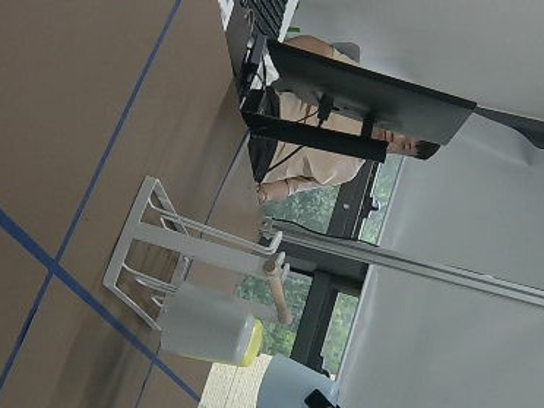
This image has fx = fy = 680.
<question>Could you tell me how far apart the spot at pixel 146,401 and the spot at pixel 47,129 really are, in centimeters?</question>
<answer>56.4 centimeters</answer>
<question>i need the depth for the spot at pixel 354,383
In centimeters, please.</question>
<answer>262.9 centimeters</answer>
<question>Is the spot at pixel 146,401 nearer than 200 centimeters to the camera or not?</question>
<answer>yep</answer>
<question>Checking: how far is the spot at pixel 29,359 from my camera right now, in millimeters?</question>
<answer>604 millimeters</answer>
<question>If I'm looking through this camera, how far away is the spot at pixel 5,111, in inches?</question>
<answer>18.8 inches</answer>
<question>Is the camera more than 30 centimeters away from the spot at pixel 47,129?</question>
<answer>yep</answer>
